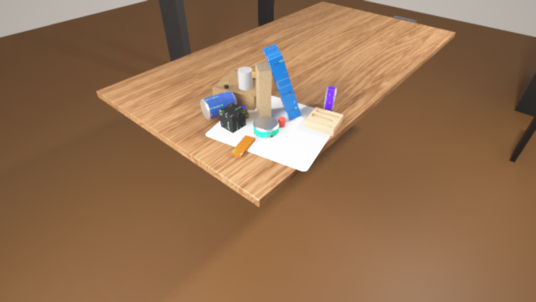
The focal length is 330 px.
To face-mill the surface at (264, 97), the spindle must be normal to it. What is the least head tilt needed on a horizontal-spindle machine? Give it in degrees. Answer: Around 0 degrees.
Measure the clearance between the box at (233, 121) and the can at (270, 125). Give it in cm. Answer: Around 3.4 centimetres.
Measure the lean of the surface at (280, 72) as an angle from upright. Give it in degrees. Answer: Around 0 degrees.
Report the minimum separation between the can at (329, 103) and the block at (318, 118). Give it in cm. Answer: Around 1.0 centimetres.
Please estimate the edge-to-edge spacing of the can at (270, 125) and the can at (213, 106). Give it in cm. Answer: Around 10.2 centimetres.
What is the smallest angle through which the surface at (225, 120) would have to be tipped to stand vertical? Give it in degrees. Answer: Around 0 degrees.
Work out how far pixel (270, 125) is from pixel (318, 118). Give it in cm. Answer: Around 17.8 centimetres.
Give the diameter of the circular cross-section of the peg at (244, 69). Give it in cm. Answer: Around 5.1 centimetres.
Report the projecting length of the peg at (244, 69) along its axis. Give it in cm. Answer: Around 6.8 centimetres.
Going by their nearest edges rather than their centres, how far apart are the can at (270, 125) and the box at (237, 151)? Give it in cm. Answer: Around 1.6 centimetres.
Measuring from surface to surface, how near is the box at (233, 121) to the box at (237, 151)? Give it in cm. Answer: Around 4.5 centimetres.
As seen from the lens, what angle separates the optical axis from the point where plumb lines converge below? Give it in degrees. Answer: Around 50 degrees.
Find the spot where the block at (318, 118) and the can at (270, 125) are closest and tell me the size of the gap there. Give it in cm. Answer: Around 8.8 centimetres.
